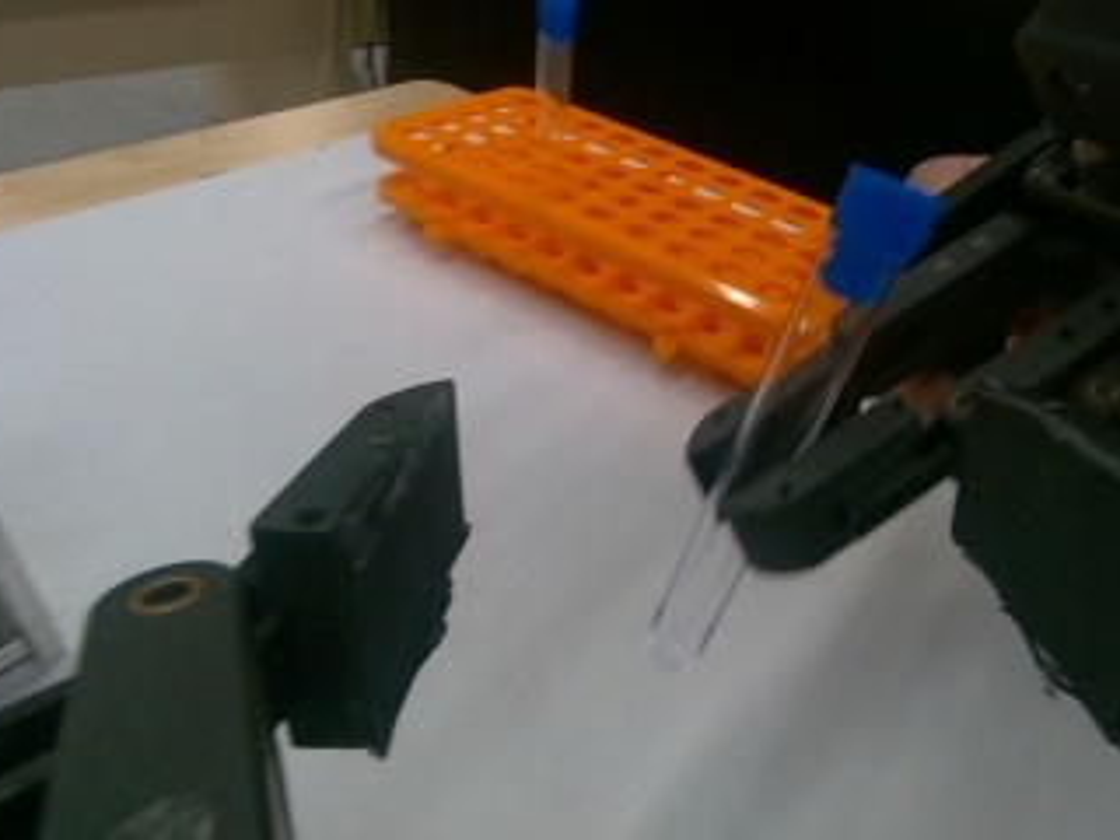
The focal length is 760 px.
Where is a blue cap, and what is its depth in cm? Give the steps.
Position in the image: (883, 215)
Opposite edges: (846, 298), (899, 179)
Apparent size = sqrt((899 - 846)^2 + (298 - 179)^2) = 130 px
Actual size ≈ 2.0 cm
Depth = focal length * actual size / apparent size = 760 * 2.0 / 130 = 11.7 cm
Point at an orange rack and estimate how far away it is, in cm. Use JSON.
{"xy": [603, 215], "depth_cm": 35.0}
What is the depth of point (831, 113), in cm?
105.4
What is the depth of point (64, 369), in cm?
28.2
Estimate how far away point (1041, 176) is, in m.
0.172
